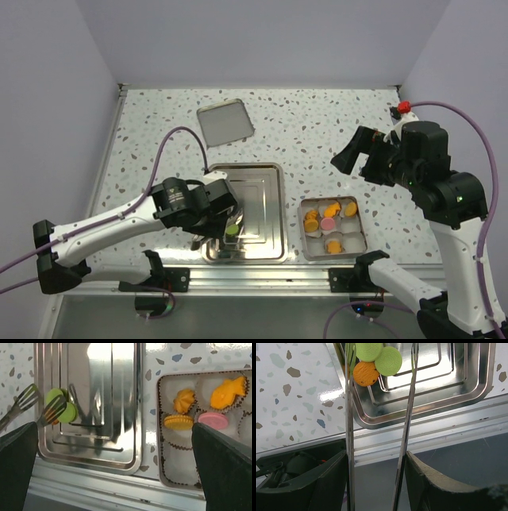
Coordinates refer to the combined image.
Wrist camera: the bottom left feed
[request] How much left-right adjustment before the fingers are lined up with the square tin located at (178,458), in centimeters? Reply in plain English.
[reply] For the square tin located at (178,458): 10.6 cm to the right.
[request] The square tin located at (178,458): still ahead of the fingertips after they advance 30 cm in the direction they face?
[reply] no
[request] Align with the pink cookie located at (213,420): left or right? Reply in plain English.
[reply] Hmm, right.
